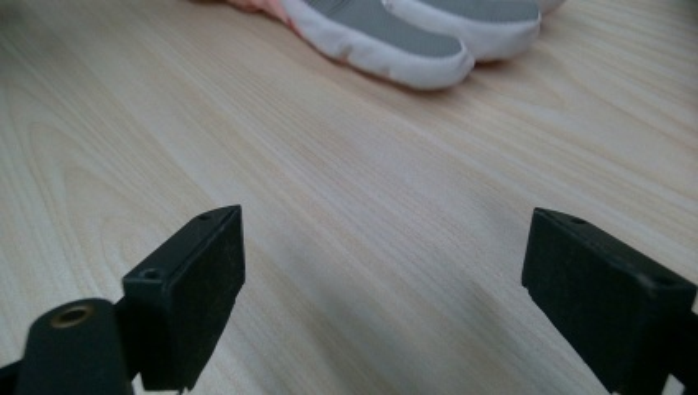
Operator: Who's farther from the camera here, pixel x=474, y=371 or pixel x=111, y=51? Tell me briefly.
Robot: Pixel x=111, y=51, it's more distant.
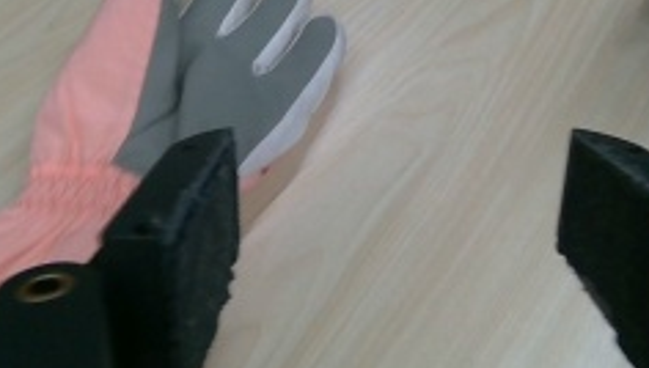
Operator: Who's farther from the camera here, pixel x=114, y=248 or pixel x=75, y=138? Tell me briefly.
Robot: Pixel x=75, y=138, it's more distant.
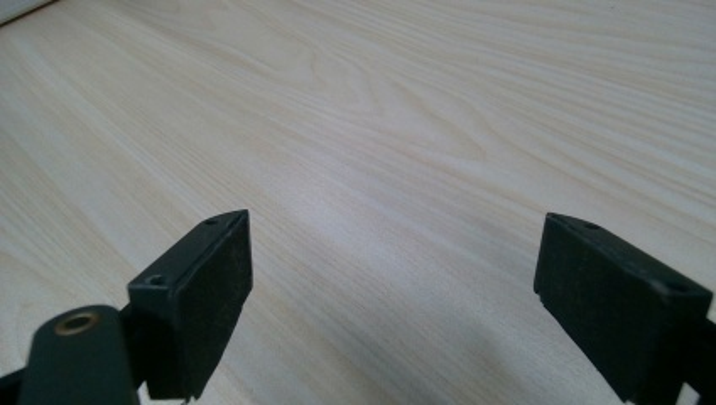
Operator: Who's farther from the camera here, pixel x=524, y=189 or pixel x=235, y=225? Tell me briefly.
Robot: Pixel x=524, y=189, it's more distant.
